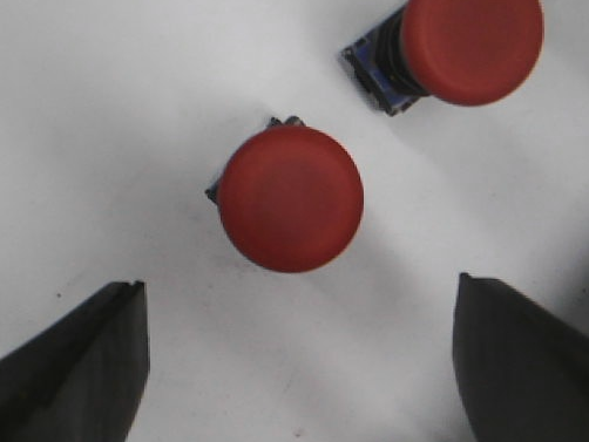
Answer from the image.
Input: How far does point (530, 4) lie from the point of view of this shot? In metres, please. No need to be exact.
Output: 0.15
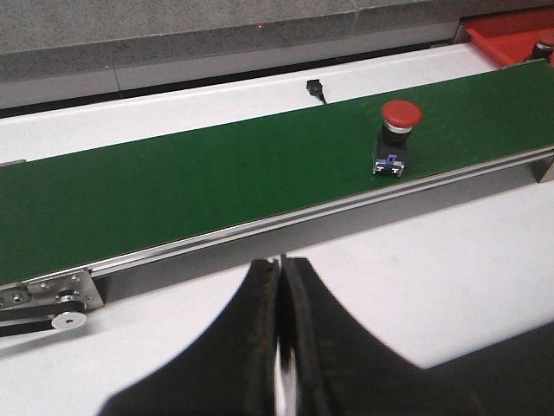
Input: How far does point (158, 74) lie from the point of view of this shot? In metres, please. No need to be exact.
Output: 0.64
